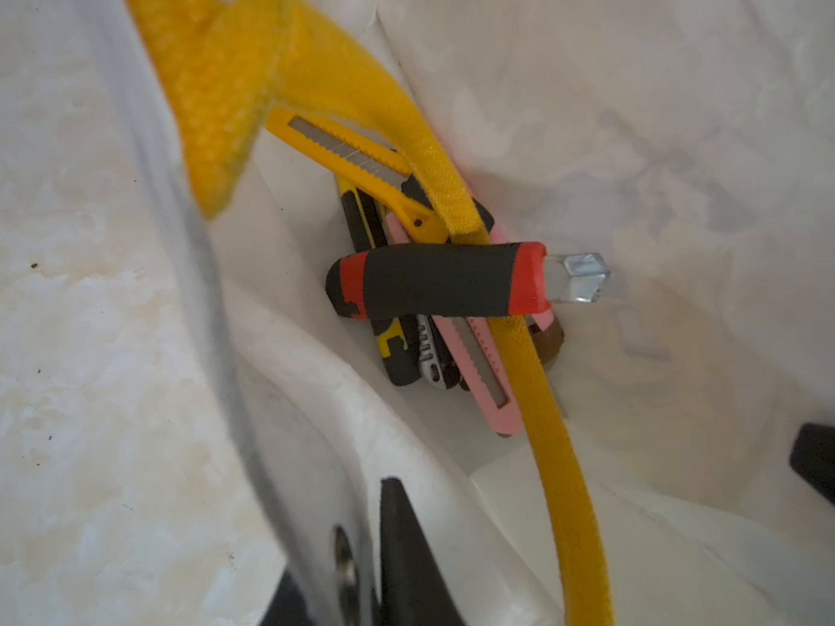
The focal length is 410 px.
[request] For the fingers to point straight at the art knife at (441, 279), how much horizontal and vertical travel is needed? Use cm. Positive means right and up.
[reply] (3.0, 1.6)
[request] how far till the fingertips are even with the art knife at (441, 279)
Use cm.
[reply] 7.5
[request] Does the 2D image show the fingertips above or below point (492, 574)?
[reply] above
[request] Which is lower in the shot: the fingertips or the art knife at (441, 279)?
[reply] the fingertips
